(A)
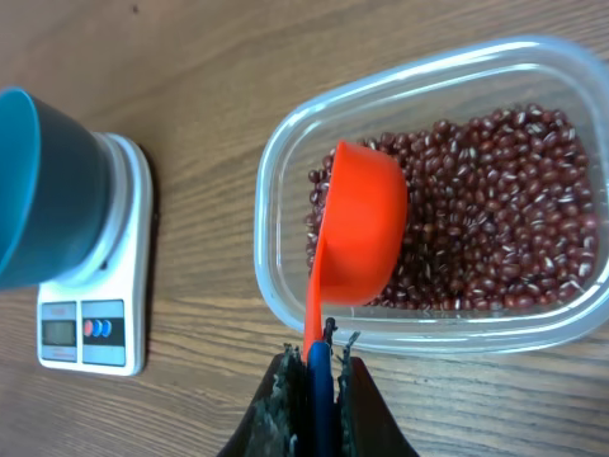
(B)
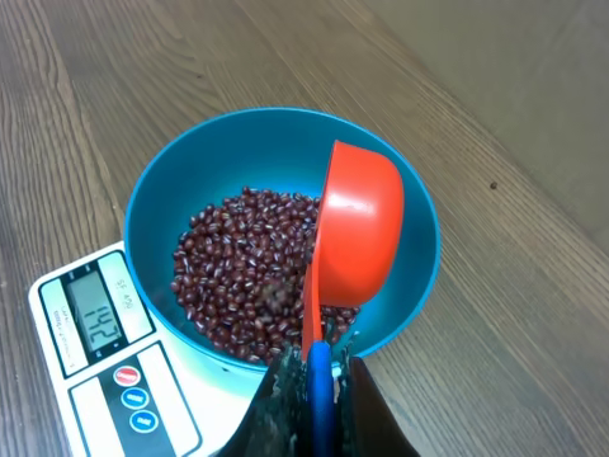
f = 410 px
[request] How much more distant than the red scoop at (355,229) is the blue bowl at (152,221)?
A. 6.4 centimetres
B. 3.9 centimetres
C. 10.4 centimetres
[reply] C
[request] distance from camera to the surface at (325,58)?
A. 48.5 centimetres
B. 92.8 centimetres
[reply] A
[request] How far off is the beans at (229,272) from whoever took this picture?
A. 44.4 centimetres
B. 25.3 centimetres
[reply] B
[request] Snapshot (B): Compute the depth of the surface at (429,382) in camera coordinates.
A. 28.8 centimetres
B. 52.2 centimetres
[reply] A
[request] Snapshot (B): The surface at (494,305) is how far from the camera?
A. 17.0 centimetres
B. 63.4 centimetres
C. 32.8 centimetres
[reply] C
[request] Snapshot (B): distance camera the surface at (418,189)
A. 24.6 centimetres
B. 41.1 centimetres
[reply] A
